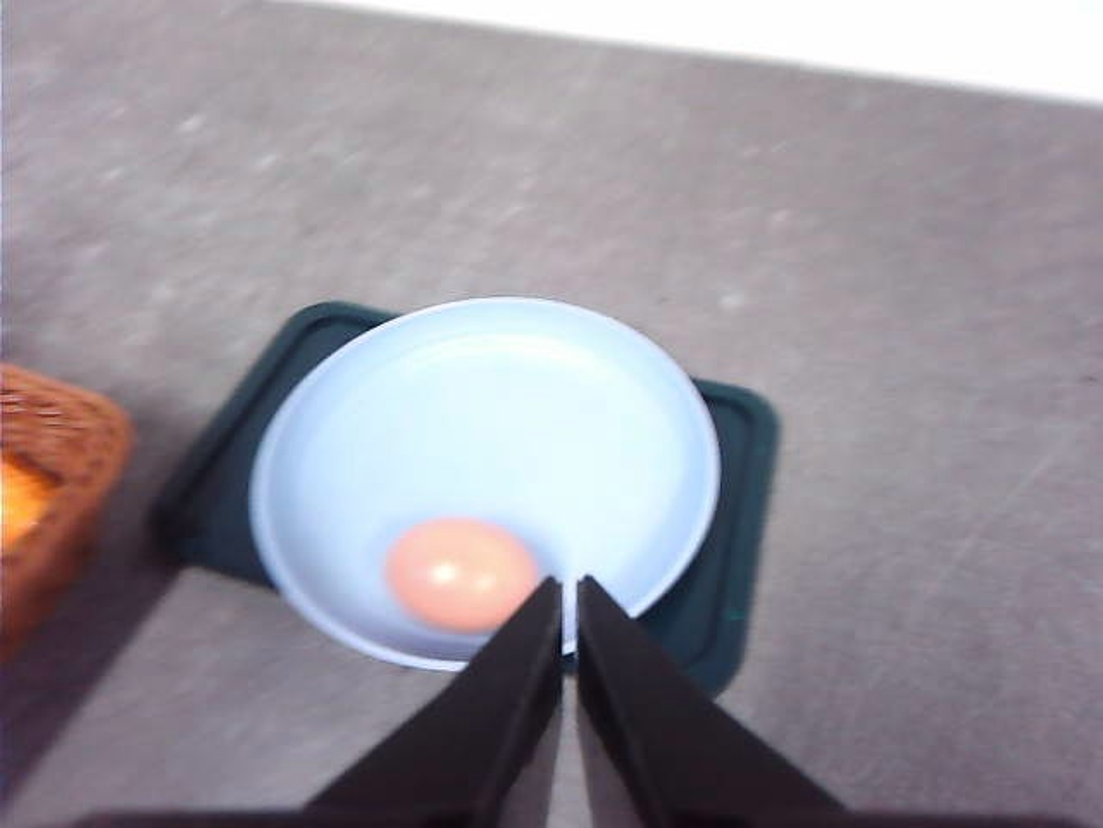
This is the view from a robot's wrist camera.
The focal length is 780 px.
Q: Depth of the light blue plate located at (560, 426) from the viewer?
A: 0.382 metres
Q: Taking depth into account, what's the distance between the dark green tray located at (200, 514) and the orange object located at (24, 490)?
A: 0.068 metres
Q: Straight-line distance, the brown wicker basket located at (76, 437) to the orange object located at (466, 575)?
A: 0.174 metres
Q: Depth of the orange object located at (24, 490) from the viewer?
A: 0.320 metres
